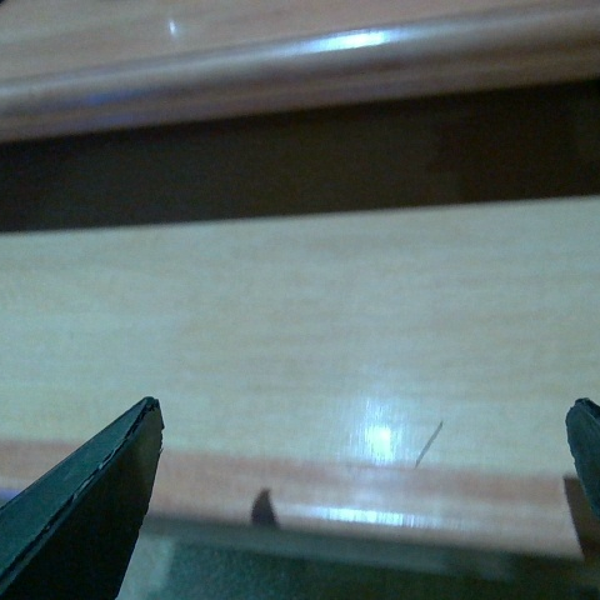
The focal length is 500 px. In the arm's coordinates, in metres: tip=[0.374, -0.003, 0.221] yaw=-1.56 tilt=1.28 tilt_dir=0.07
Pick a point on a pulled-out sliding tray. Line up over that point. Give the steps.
Pulled-out sliding tray: pixel (296, 325)
Going straight down, the gripper lands at: (377, 500)
Error right in the picture ≈ -0.027 m
Error up in the picture ≈ 0.071 m
Picture right, in the arm's axes = (cos(yaw), sin(yaw)) = (cos(-1.56), sin(-1.56)) = (0.011, -1.000)
Picture up, in the arm's axes = (-sin(yaw), cos(yaw)) = (1.000, 0.011)
Move = error right × picture right + error up × picture up = -0.027 × (0.011, -1.000) + 0.071 × (1.000, 0.011) = (0.071, 0.028) m
Target = tip + move = (0.374, -0.003) + (0.071, 0.028) = (0.445, 0.025) m
Length of the move = √(0.071² + 0.028²) = 0.076 m
Already lined up (within 0.02 m)? 0.076 ≥ 0.02, so no
